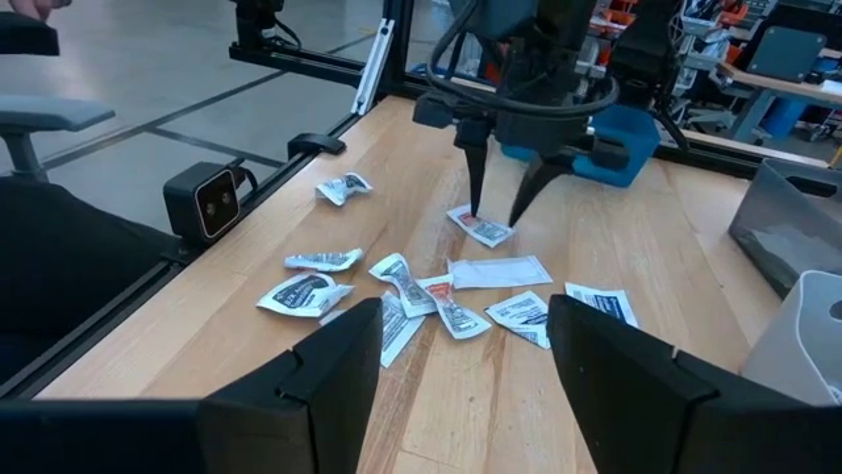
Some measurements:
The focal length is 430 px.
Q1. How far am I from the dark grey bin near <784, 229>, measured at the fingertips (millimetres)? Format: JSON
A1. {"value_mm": 428}

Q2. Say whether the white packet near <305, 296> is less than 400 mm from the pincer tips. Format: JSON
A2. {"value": true}

